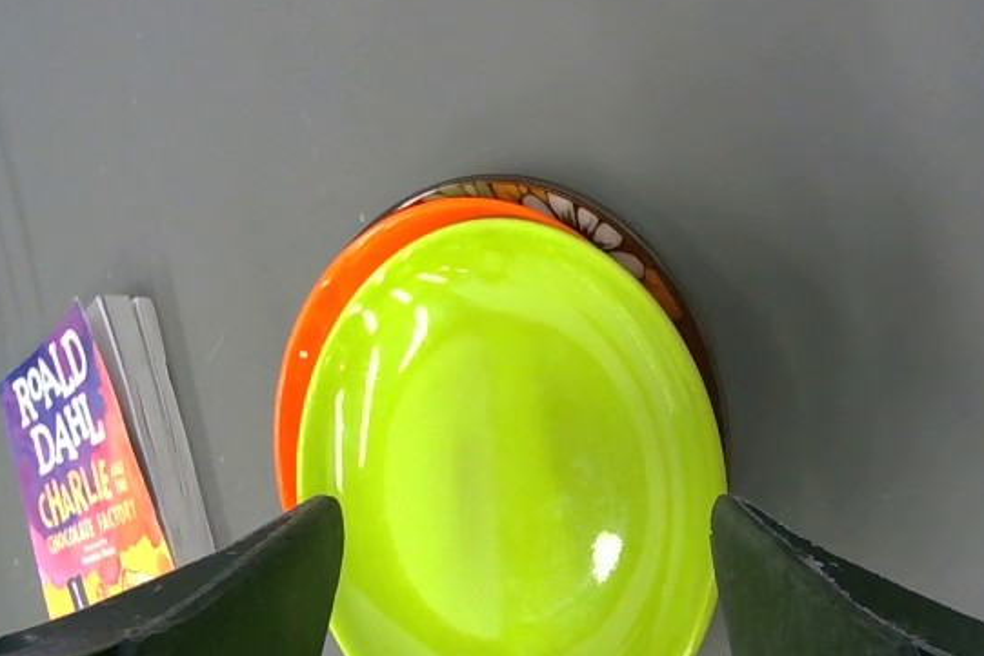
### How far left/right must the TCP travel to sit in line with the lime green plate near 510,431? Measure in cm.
left: 0.6 cm

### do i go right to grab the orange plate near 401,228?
no

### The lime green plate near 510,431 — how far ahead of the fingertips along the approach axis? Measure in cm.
4.9 cm

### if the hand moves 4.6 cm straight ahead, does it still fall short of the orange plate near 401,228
yes

